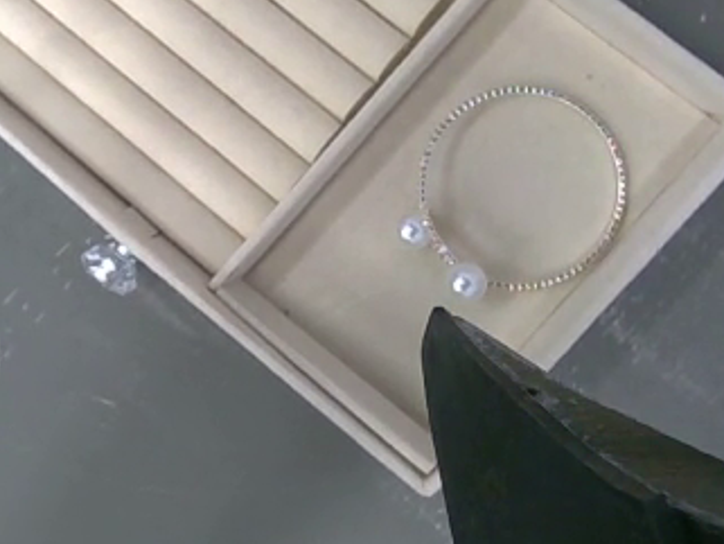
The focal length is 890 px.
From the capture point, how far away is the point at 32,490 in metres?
0.300

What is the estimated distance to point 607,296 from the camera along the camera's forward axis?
0.241 meters

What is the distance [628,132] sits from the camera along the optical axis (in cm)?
25.6

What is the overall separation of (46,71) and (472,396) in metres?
0.193

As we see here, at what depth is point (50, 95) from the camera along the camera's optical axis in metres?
0.263

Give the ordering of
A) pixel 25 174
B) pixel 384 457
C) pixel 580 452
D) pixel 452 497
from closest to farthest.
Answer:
1. pixel 580 452
2. pixel 452 497
3. pixel 384 457
4. pixel 25 174

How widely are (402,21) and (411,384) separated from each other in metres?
0.107

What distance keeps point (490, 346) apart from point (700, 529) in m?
0.061

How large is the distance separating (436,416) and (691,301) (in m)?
0.143

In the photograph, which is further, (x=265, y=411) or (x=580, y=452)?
(x=265, y=411)

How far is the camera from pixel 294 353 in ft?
0.844

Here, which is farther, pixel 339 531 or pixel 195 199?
pixel 339 531

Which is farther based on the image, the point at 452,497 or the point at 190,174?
the point at 190,174

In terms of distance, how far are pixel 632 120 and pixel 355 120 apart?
77 mm

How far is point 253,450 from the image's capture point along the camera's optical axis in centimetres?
28.8

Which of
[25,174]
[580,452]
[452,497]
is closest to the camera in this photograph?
[580,452]

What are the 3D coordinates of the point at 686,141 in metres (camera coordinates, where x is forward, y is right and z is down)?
(0.254, 0.087, -0.036)

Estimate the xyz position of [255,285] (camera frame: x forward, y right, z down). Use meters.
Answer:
(0.271, -0.033, 0.004)

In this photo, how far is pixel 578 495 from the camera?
93mm

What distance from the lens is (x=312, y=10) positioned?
0.251 metres

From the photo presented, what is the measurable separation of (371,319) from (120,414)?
0.301 ft

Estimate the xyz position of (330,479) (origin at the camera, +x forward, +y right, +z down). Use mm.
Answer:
(286, -11, 66)

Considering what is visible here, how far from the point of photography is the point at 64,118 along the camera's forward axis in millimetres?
263
